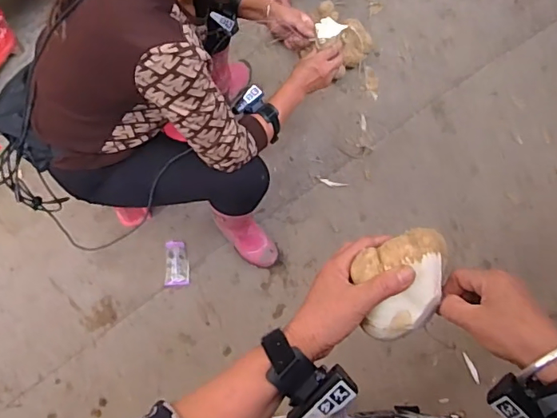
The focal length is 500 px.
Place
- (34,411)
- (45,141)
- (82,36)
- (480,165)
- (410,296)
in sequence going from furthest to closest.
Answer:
(480,165), (34,411), (45,141), (82,36), (410,296)

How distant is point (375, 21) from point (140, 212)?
967mm

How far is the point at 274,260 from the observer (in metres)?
1.38

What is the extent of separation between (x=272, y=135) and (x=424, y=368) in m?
0.74

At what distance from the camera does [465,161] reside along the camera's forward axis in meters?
1.50

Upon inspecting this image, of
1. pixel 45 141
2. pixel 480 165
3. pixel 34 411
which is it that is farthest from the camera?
pixel 480 165

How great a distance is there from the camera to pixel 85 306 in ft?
4.49

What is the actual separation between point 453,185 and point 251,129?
0.76m

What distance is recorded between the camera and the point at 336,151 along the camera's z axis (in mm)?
1499

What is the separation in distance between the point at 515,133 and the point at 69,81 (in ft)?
4.11

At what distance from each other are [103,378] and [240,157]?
74.0cm

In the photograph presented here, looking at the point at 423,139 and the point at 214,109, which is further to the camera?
the point at 423,139

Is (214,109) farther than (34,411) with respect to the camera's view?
No

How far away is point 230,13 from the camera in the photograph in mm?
1106

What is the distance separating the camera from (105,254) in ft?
4.62

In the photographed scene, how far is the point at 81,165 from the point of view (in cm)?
103.4

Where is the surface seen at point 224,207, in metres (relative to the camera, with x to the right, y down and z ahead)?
(-0.118, -0.004, 1.094)

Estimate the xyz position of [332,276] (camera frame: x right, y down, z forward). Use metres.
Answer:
(0.049, 0.062, 0.459)

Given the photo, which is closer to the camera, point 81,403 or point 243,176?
point 243,176

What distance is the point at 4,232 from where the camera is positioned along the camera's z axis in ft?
4.75

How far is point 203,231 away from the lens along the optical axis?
1.43m

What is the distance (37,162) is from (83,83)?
10.52 inches

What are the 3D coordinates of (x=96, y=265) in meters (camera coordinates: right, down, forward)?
(-0.504, 0.157, 1.404)
